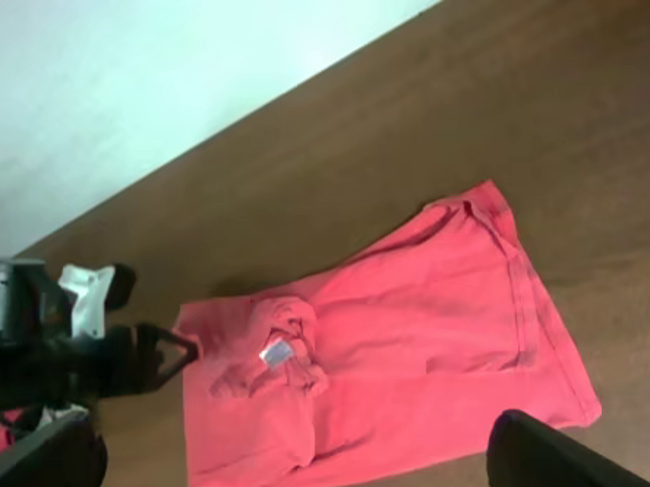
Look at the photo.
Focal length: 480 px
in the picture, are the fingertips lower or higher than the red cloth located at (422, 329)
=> lower
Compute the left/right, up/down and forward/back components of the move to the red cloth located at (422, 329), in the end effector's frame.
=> right by 13.8 cm, down by 21.1 cm and forward by 37.0 cm
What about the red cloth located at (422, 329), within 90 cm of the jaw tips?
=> yes
